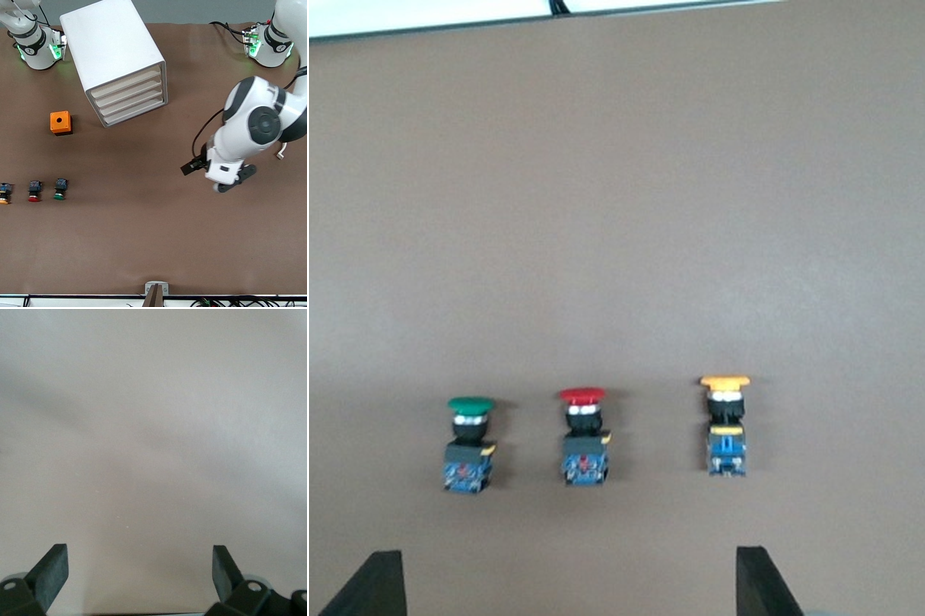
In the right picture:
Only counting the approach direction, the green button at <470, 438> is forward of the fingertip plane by 30.8 centimeters.
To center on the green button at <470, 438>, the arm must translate left.
